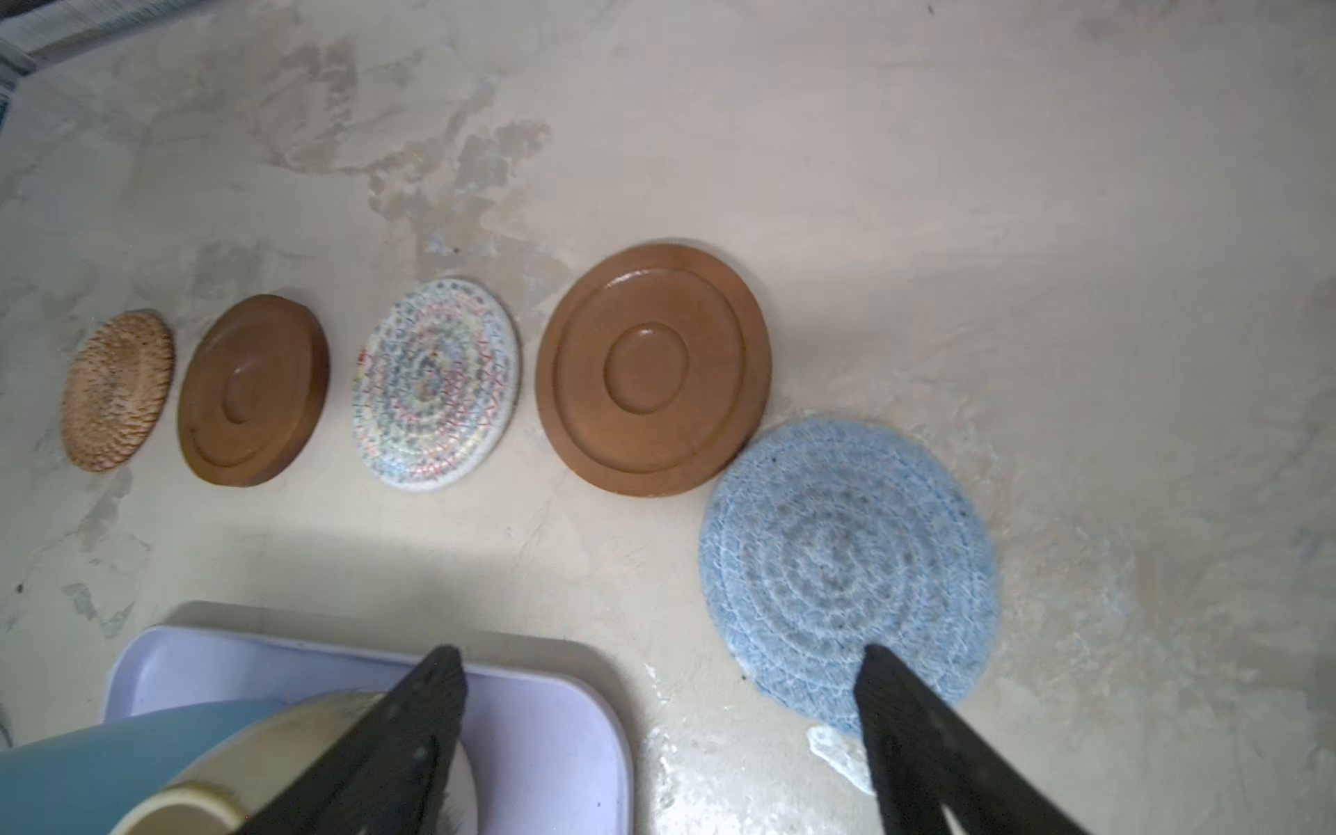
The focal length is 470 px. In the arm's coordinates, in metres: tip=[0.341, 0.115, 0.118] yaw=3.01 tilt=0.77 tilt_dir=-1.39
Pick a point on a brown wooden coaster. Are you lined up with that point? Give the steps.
Brown wooden coaster: at (656, 340)
Where the gripper would land if lowered straight down: (735, 614)
Offset right in the image ~ -0.031 m
Offset up in the image ~ 0.111 m
Image right, in the arm's axes = (cos(yaw), sin(yaw)) = (cos(3.01), sin(3.01)) = (-0.991, 0.131)
Image up, in the arm's axes = (-sin(yaw), cos(yaw)) = (-0.131, -0.991)
Move = offset right * image right + offset up * image up = -0.031 * (-0.991, 0.131) + 0.111 * (-0.131, -0.991) = (0.016, -0.114) m
Target = tip + move = (0.341, 0.115) + (0.016, -0.114) = (0.357, 0.001) m
Length of the move = sqrt(0.016**2 + (-0.114)**2) = 0.115 m
Lined up (within 0.02 m)? 0.115 >= 0.02, so no
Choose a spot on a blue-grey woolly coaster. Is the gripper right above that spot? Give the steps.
Blue-grey woolly coaster: at (846, 549)
Where the gripper would land if lowered straight down: (735, 614)
Offset right in the image ~ 0.045 m
Offset up in the image ~ 0.025 m
Image right, in the arm's axes = (cos(yaw), sin(yaw)) = (cos(3.01), sin(3.01)) = (-0.991, 0.131)
Image up, in the arm's axes = (-sin(yaw), cos(yaw)) = (-0.131, -0.991)
Move = offset right * image right + offset up * image up = 0.045 * (-0.991, 0.131) + 0.025 * (-0.131, -0.991) = (-0.048, -0.019) m
Target = tip + move = (0.341, 0.115) + (-0.048, -0.019) = (0.293, 0.096) m
Length of the move = sqrt((-0.048)**2 + (-0.019)**2) = 0.052 m
Lined up (within 0.02 m)? 0.052 >= 0.02, so no
